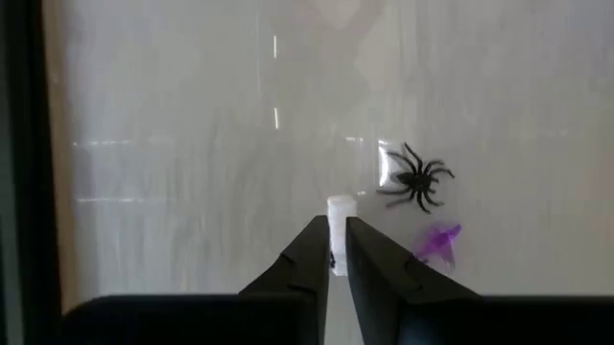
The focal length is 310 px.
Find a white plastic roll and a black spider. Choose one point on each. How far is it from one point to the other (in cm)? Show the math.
White plastic roll: pixel (342, 202), depth ≈ 14.0 cm
Black spider: pixel (416, 178), depth ≈ 14.1 cm
Difference across the image ≈ 3.6 cm
Depth difference = 14.1 − 14.0 = 0.1 cm
Straight-line distance = √(difference across the image² + depth difference²) = √(3.6² + 0.1²) = 3.6 cm
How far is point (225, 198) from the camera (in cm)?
13.9
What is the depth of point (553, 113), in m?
0.144
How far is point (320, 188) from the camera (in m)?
0.140
